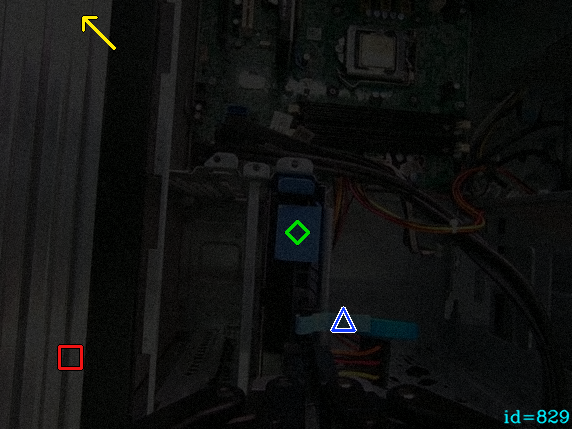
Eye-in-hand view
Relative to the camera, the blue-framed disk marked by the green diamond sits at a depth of 16.5 centimetres.
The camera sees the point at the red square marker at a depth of 30.7 centimetres.
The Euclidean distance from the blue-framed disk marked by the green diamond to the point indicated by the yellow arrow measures 30.3 centimetres.
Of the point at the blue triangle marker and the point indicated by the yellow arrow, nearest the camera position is the point at the blue triangle marker.
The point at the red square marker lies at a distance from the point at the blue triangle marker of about 27.2 centimetres.
